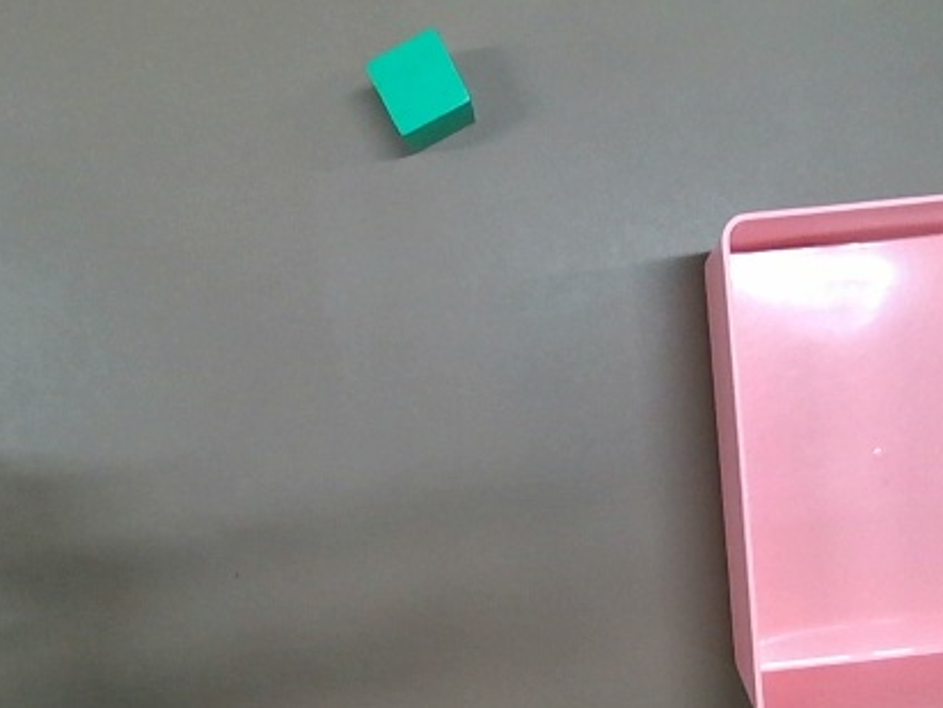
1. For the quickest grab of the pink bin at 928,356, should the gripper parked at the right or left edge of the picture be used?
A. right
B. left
A
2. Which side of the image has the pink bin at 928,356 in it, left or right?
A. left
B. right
B
